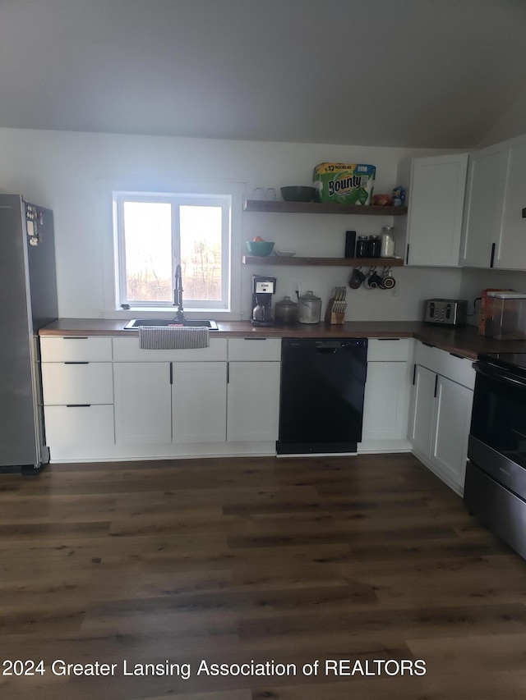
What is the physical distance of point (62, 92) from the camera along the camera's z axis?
3078 millimetres

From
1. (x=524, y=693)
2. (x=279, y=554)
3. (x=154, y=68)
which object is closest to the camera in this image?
(x=524, y=693)

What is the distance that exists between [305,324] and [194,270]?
0.95 m

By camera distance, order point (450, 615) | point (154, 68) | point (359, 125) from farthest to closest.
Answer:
point (359, 125) → point (154, 68) → point (450, 615)

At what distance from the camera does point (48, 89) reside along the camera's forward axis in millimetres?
3047

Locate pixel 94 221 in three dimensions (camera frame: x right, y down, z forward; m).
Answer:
(-1.21, -0.93, 3.59)

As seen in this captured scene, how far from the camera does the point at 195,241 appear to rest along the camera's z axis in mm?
3797

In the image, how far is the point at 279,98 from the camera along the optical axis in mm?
3176

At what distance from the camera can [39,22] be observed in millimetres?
2559

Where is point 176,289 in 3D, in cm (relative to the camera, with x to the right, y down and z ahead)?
(-62, -44, 359)

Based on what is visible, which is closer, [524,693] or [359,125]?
[524,693]

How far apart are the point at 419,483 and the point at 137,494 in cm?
175

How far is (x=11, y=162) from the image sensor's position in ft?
11.4

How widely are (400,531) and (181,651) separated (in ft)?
4.32

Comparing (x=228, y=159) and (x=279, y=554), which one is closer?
(x=279, y=554)

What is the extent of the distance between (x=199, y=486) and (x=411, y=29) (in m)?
2.84

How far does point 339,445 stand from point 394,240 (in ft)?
5.27

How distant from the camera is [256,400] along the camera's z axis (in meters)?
3.43

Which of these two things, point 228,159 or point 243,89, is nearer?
point 243,89

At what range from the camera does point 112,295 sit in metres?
3.69

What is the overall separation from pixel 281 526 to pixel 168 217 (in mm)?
2371

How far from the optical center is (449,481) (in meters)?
3.10

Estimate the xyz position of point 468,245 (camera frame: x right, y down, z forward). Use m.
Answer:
(1.42, -0.72, 3.44)
